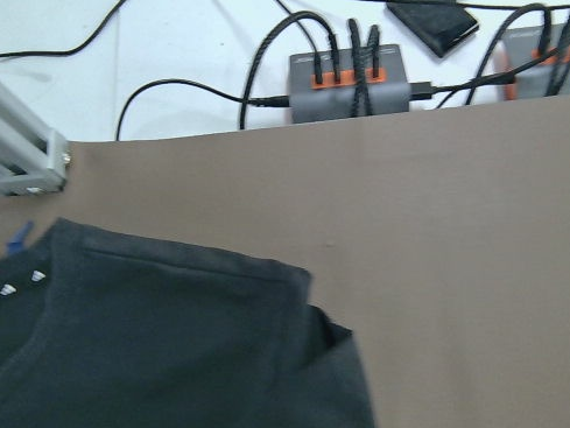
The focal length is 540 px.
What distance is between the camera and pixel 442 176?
314 mm

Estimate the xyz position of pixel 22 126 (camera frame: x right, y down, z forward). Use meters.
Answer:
(-0.138, -0.046, 0.291)

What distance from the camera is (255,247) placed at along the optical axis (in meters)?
0.315

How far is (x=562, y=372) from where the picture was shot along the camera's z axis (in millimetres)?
273

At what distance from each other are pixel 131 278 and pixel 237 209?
72mm

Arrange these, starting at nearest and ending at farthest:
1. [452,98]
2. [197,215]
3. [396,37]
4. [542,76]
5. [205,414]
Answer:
[205,414]
[197,215]
[542,76]
[452,98]
[396,37]

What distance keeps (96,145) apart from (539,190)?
26.7cm

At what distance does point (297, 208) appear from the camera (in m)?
0.319

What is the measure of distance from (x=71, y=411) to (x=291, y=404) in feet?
0.395

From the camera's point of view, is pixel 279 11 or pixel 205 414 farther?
pixel 279 11

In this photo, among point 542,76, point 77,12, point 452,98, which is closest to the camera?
point 542,76

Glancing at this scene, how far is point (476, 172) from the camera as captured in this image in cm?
31.3

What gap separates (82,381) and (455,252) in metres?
0.217

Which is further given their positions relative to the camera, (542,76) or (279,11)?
(279,11)

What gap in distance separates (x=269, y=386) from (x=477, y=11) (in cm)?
37.2

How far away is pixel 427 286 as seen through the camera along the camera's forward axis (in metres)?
0.296

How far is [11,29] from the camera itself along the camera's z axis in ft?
1.704

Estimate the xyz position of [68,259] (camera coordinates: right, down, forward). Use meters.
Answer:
(-0.122, 0.026, 0.309)

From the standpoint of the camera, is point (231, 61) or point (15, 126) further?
point (231, 61)

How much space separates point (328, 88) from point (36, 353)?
27.4cm

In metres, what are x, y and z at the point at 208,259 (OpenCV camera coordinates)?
(-0.043, 0.026, 0.307)

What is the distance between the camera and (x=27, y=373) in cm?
29.9

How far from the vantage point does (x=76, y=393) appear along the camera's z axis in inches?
11.59
